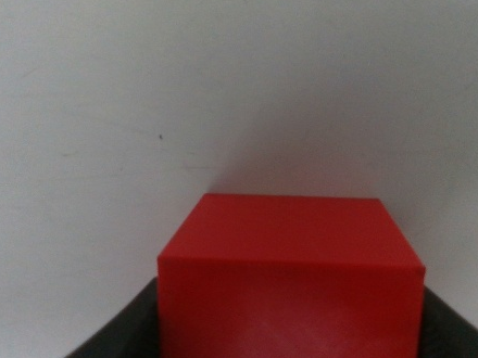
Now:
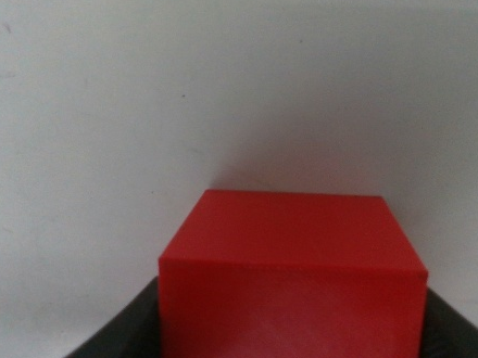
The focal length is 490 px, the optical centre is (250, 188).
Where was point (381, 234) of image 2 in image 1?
on the gripper
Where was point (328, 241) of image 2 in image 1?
on the gripper
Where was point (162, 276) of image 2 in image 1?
on the gripper
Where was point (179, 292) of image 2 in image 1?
on the gripper
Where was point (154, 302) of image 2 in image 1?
on the gripper
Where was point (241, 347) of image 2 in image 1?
moved
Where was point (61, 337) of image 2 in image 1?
out of view
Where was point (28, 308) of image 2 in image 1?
out of view
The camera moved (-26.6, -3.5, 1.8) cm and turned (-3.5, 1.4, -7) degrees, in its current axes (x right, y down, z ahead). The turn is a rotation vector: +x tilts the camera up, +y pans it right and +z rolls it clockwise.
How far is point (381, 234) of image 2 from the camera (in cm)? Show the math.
In image 1: it moves with the camera, so can't triangulate
Estimated depth ≈ 10.7 cm
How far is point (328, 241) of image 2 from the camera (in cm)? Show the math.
In image 1: it moves with the camera, so can't triangulate
Estimated depth ≈ 10.2 cm
